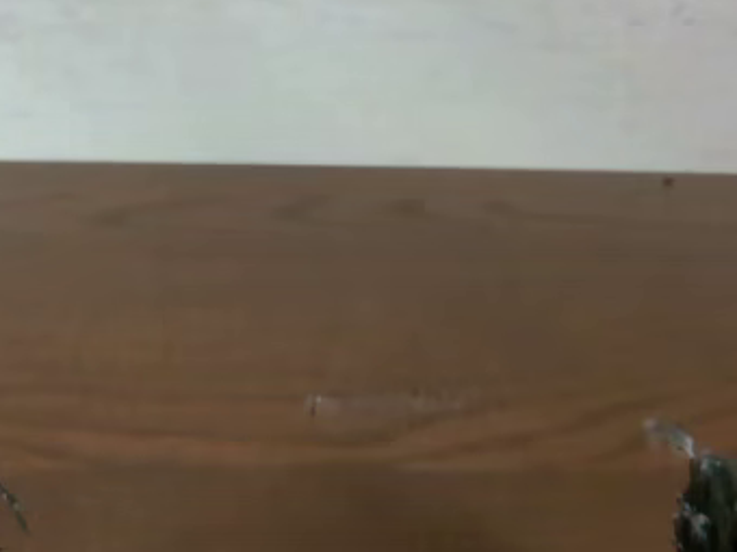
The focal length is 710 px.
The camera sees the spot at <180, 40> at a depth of 54.6 cm.
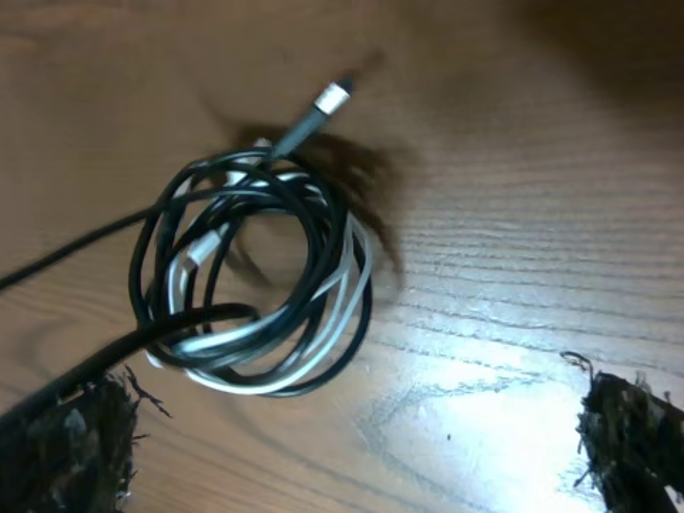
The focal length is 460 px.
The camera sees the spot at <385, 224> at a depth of 20.5 cm.
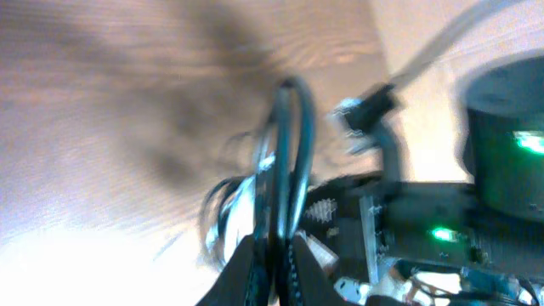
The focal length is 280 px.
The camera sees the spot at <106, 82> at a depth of 30.5 cm.
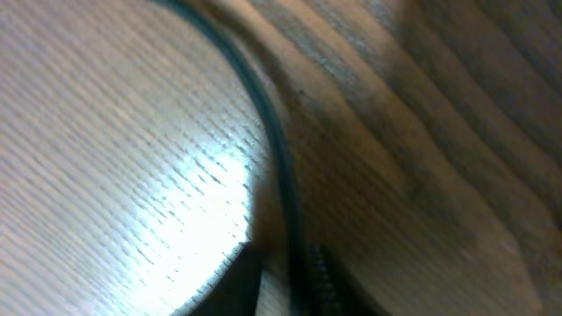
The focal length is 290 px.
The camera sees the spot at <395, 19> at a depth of 7.9 cm.
